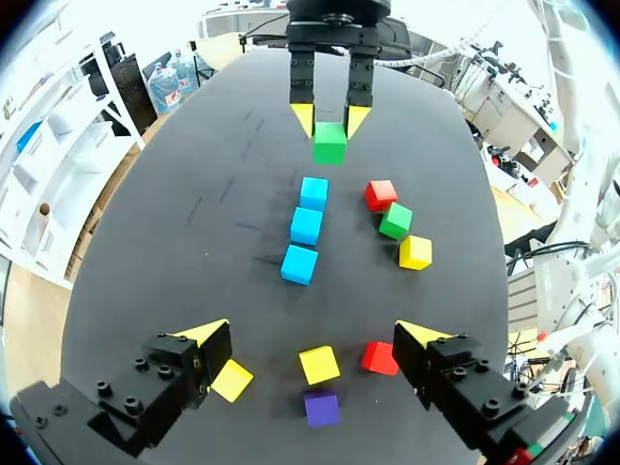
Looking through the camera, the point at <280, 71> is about 46.4 centimetres away.
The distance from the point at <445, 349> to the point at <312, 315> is 18.1 centimetres.
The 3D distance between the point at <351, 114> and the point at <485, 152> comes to 191.4 centimetres.
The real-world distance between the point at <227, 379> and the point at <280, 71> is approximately 62.2 centimetres.
